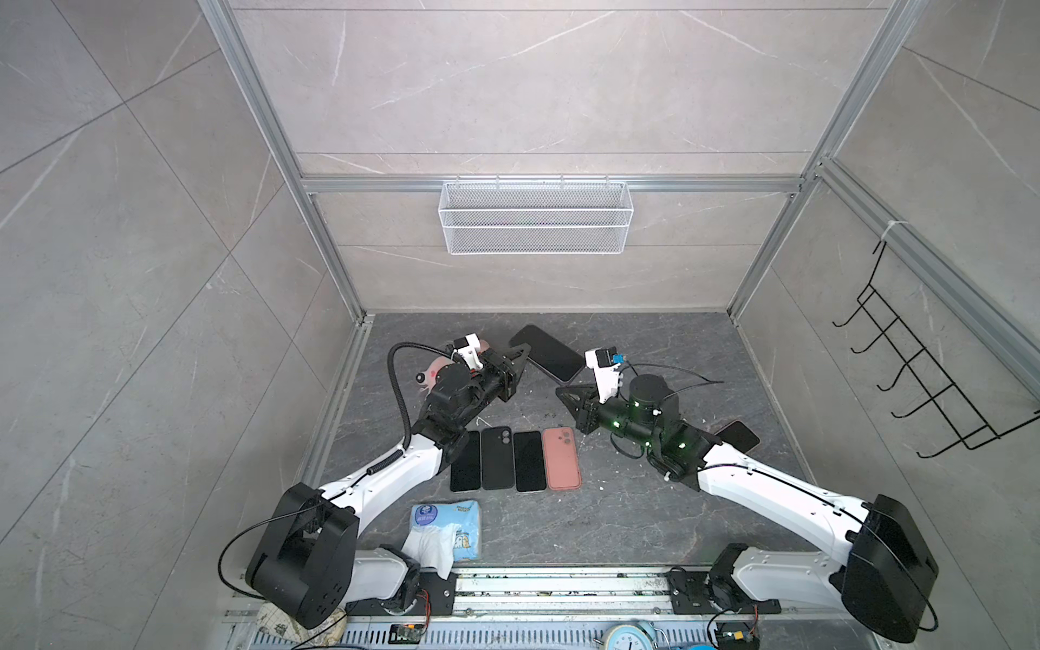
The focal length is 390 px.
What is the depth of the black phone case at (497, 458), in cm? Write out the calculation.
Edges: (497, 427), (497, 489)
Actual span ≈ 15.0 cm
Span in pixels = 489 − 427 = 62 px
Depth = focal length × actual span ÷ span in pixels = 390 × 15.0 ÷ 62 = 94.4 cm
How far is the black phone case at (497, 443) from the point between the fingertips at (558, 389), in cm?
28.3
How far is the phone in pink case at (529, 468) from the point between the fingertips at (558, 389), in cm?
26.2
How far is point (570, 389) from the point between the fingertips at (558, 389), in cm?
4.0
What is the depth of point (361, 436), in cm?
96.5
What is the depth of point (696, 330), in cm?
119.5
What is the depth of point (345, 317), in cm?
120.7
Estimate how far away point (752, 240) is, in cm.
108.4
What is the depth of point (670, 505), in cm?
86.1
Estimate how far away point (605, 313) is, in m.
1.233
